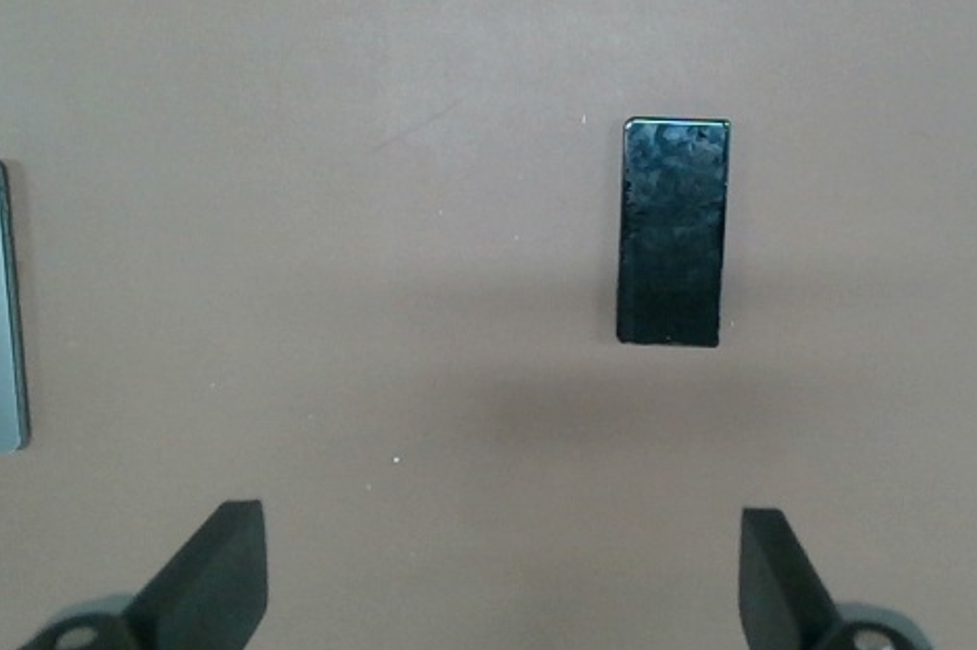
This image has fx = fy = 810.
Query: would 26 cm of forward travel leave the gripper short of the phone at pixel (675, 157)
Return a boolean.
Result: True
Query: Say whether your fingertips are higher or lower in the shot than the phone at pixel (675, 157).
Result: Lower
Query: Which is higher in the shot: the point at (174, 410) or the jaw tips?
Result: The point at (174, 410)
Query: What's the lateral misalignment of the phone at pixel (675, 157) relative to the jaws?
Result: 3.6 in right
